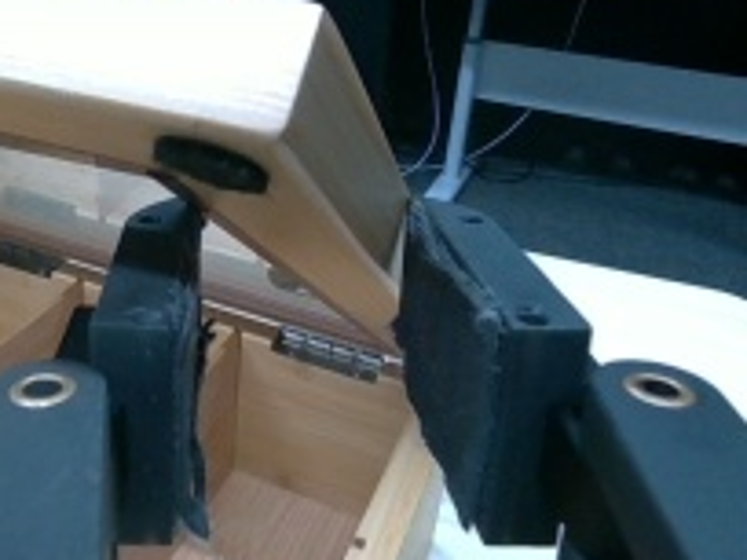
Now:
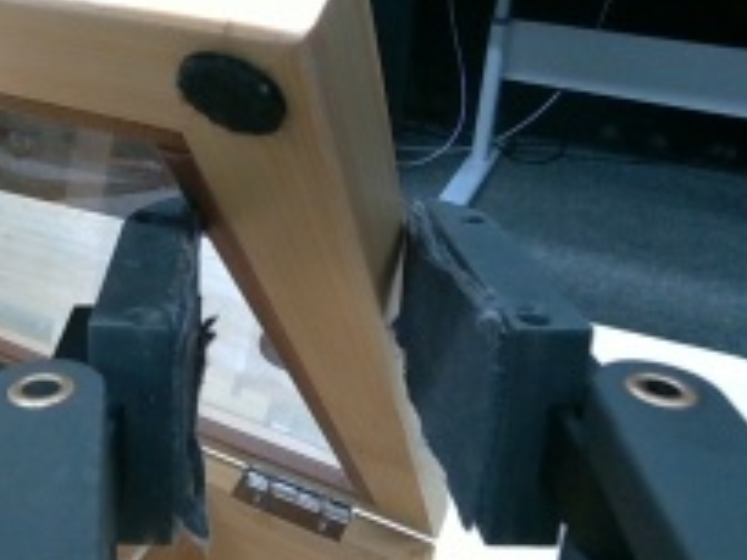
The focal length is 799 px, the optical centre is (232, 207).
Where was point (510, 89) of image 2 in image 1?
[481, 108]
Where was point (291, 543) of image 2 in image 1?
[326, 391]
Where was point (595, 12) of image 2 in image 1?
[563, 34]
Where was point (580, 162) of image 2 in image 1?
[548, 182]
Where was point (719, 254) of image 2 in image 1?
[682, 268]
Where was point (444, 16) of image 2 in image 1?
[419, 37]
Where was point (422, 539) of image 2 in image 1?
hidden
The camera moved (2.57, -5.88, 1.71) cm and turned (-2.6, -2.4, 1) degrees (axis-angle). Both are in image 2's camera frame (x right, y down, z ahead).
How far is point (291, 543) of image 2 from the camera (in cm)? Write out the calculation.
In image 1: (326, 391)
Lens distortion: small
With the camera's turn undone = (326, 391) rotated by (2.6, 2.4, -1) degrees = (362, 352)
Shift in y = 352 - 543 = -191 px
Pixels from centre = 352 - 207 = 145 px
Depth = (focal length * move down - pixels from centre * move ahead) / shift = (799 * (-5.88) - 145 * 1.71) / (-191) = (-4698.12 - 247.95) / (-191) = -4946.07 / (-191) = 25.9 cm
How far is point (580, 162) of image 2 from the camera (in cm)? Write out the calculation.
In image 1: (548, 182)
Lens distortion: small
With the camera's turn undone = (548, 182) rotated by (2.6, 2.4, -1) degrees = (587, 139)
Shift in y = 139 - 162 = -23 px
Pixels from centre = 139 - 207 = -68 px
Depth = (focal length * move down - pixels from centre * move ahead) / shift = (799 * (-5.88) - (-68) * 1.71) / (-23) = (-4698.12 - (-116.28)) / (-23) = -4581.84 / (-23) = 199.2 cm
